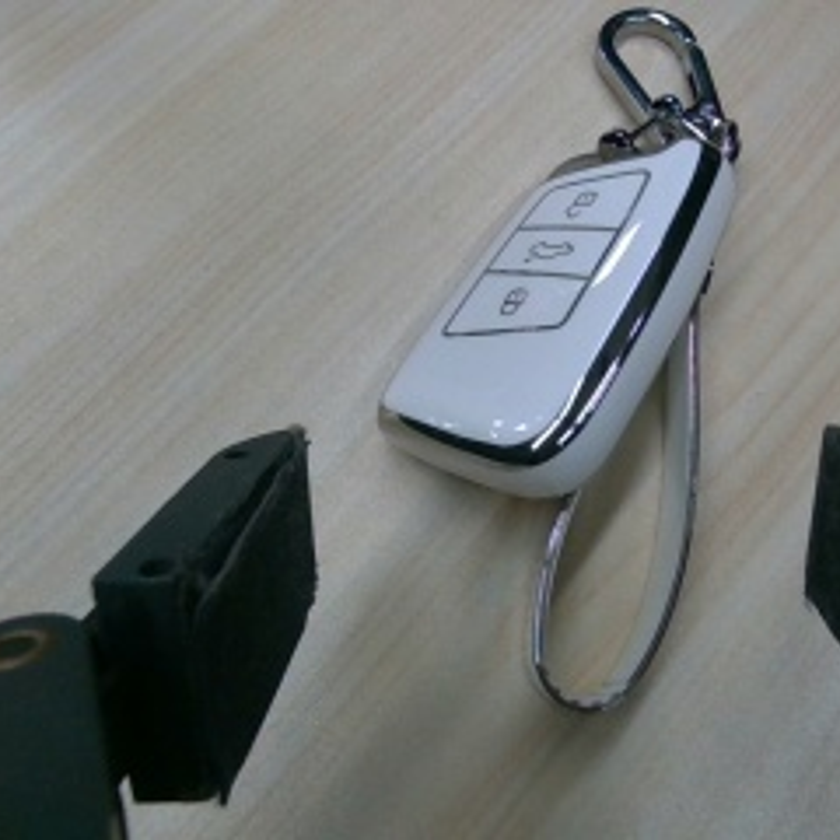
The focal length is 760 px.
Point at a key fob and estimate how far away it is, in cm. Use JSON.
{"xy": [526, 372], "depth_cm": 11.5}
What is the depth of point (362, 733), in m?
0.120
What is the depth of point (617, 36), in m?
0.166
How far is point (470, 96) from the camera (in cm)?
16.0
